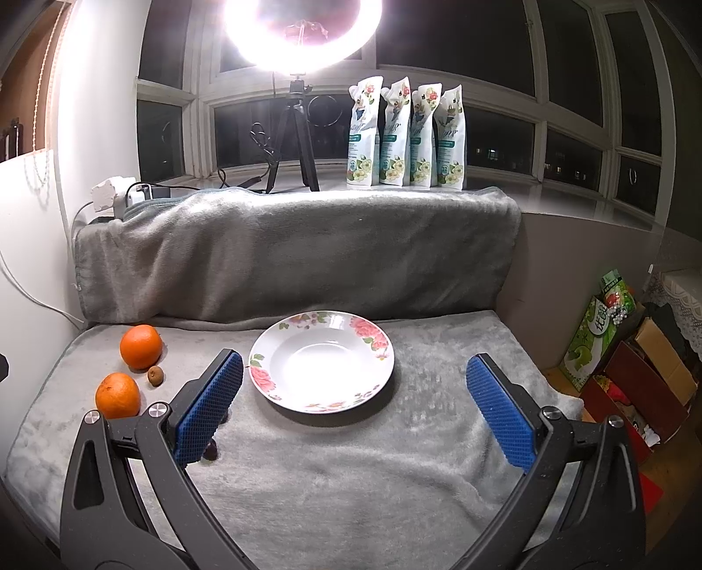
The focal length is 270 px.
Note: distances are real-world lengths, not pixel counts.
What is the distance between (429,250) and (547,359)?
1.705 ft

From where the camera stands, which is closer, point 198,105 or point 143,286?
point 143,286

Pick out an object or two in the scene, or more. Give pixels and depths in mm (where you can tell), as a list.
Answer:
- tripod (295, 115): 382 mm
- dark plum (211, 452)
- blanket-covered backrest (297, 258): 369 mm
- oranges (117, 396)
- floral white plate (377, 381): 287 mm

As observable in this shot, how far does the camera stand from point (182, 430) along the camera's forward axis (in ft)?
0.197

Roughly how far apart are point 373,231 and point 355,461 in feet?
0.932

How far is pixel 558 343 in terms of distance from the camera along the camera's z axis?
544 millimetres

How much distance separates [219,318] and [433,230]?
36.7cm

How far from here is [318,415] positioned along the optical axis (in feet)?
0.882

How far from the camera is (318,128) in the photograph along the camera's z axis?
1000mm

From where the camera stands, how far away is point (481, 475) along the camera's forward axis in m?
0.182

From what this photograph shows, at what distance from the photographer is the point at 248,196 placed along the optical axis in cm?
35.7

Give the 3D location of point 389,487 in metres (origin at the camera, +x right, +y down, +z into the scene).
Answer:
(0.033, 0.190, 0.187)

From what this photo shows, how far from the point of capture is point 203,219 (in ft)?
1.103

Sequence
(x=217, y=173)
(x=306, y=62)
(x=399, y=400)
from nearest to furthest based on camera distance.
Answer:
(x=399, y=400) < (x=306, y=62) < (x=217, y=173)

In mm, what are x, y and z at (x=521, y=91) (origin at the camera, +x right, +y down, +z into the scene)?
(834, -917, 898)

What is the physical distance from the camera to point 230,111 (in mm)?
905

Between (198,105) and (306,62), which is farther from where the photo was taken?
(198,105)

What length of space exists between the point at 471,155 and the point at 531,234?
870mm
